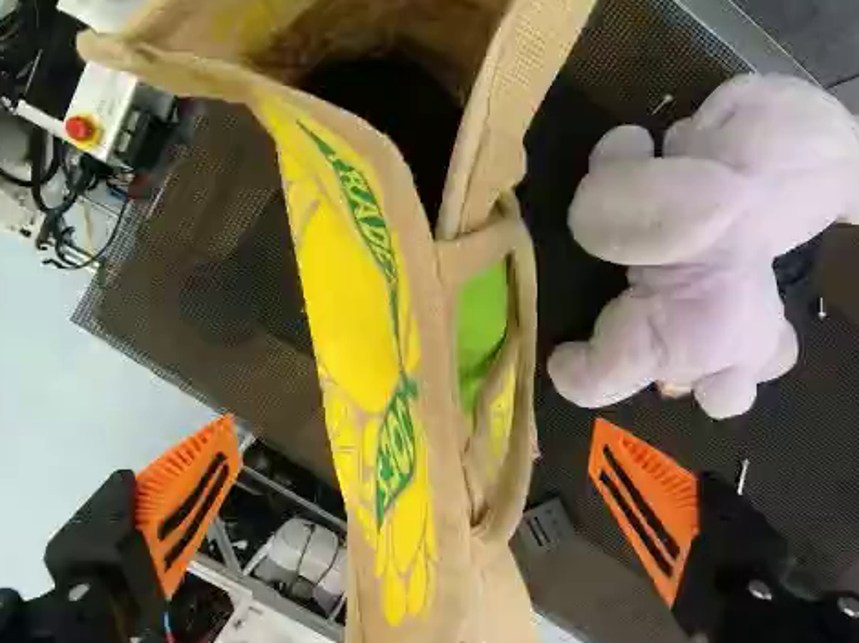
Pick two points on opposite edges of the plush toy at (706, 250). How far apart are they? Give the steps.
Physical size ≈ 17.2 cm
Edge pixels: (582, 182), (776, 289)
Apparent size = sqrt((776 - 582)^2 + (289 - 182)^2) = 222 px
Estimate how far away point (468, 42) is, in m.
0.320
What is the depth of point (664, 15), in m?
0.424
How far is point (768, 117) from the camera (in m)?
0.277
